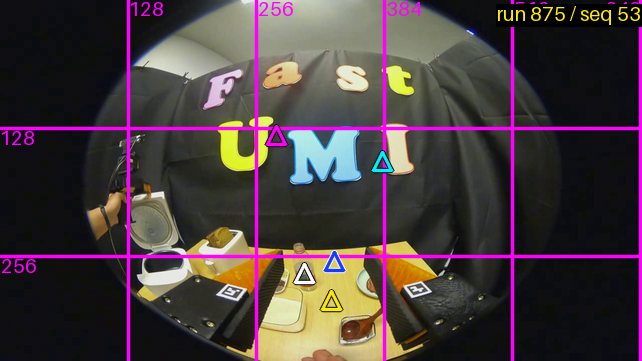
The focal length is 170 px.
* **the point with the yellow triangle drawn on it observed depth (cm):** 38.3
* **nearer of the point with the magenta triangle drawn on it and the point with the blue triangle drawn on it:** point with the blue triangle drawn on it
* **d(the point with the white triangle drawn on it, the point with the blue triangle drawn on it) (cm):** 23.5
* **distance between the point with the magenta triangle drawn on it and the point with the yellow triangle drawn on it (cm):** 83.3
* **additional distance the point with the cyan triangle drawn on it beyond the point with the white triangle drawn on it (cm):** 35.7
